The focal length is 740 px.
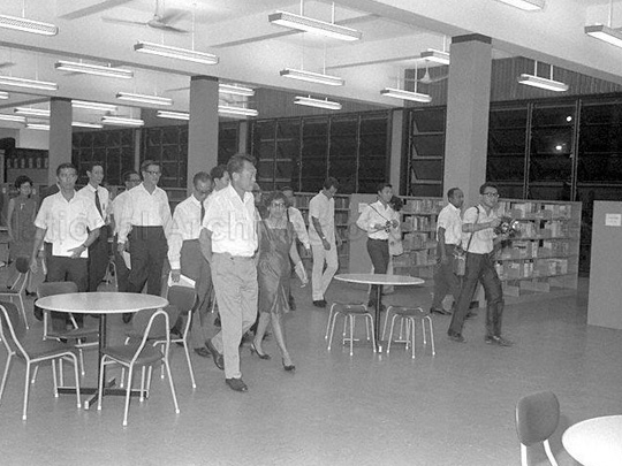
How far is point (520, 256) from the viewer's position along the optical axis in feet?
36.3

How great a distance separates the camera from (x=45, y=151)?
2687 centimetres

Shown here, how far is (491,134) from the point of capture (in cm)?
1500

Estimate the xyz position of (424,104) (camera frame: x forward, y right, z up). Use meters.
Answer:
(16.07, 2.46, 2.80)

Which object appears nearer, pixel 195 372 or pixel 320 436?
pixel 320 436

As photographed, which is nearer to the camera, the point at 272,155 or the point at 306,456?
the point at 306,456

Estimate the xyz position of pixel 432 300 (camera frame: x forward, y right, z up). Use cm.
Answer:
(988, 162, -91)

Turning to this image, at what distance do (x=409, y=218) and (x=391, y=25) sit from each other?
10.7 feet

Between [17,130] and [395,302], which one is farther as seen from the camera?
[17,130]

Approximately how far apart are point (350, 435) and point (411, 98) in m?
10.9

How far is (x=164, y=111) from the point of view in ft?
62.3

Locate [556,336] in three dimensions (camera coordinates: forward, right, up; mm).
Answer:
(8196, 2703, -1140)

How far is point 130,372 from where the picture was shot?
14.7ft

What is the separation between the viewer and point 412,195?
53.5ft

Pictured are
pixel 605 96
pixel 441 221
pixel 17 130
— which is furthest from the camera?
pixel 17 130

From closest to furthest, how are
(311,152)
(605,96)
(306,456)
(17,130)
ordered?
1. (306,456)
2. (605,96)
3. (311,152)
4. (17,130)

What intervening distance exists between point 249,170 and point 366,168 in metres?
12.0

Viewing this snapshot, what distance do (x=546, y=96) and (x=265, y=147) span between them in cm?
764

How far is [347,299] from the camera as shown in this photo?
33.5 ft

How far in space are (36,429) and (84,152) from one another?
2178 centimetres

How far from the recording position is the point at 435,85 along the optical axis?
1581 cm

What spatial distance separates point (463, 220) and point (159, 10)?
6507 millimetres

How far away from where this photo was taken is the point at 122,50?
11.4 meters
